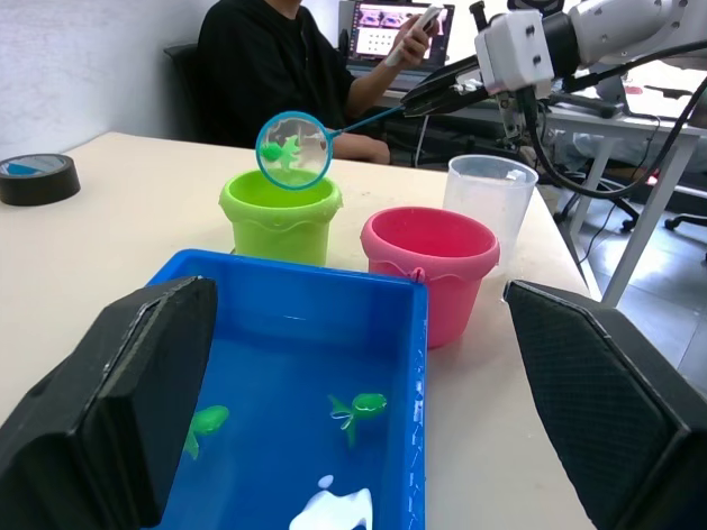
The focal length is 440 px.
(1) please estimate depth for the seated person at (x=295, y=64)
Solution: Approx. 103.3 centimeters
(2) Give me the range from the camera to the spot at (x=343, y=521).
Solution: Approx. 22.7 centimeters
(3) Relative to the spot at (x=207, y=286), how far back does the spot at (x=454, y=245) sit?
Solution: Approx. 31.6 centimeters
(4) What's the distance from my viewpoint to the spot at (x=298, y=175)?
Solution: Approx. 41.3 centimeters
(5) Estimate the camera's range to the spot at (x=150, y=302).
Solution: Approx. 7.2 centimeters
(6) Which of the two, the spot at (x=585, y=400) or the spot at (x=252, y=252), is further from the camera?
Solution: The spot at (x=252, y=252)
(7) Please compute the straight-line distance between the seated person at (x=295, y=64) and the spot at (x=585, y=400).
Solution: Approx. 109.5 centimeters
